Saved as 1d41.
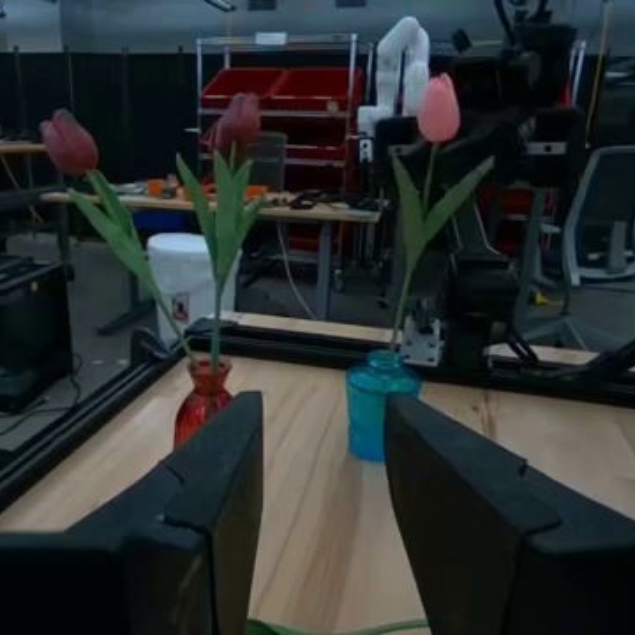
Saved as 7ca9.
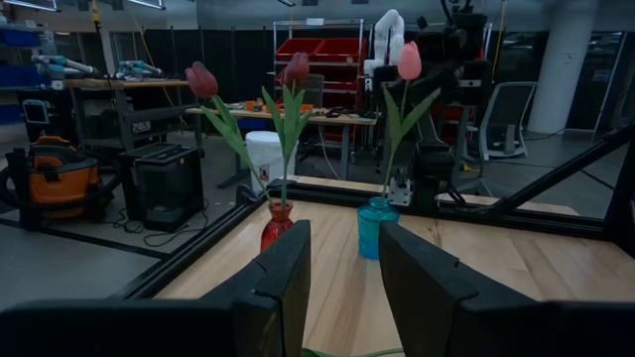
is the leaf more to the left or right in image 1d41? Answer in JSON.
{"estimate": "right"}
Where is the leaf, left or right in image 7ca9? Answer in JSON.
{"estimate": "right"}
